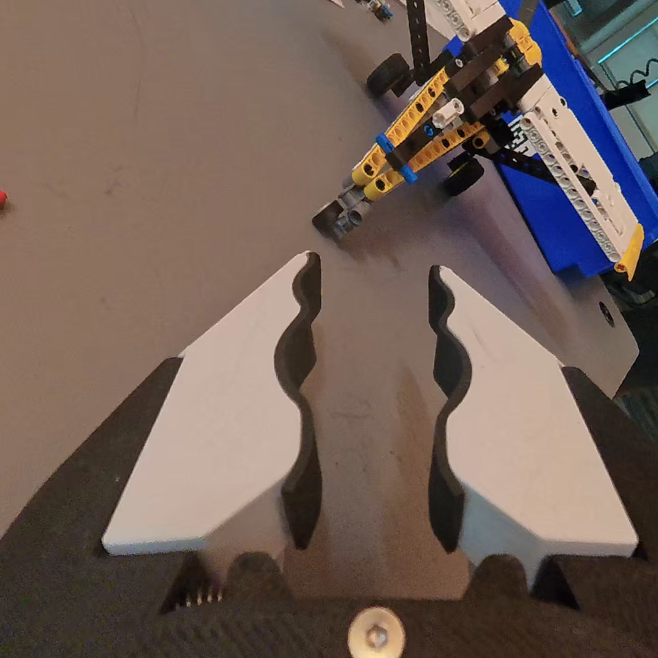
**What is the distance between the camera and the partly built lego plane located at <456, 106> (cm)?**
Depth: 20.8 cm.

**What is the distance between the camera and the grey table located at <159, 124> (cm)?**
Depth: 18.6 cm.

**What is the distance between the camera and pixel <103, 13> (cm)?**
Depth: 19.1 cm.

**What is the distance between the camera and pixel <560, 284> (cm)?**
Depth: 45.4 cm.

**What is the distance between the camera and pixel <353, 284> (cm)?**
Depth: 22.3 cm.

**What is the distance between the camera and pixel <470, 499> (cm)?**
Depth: 6.8 cm.

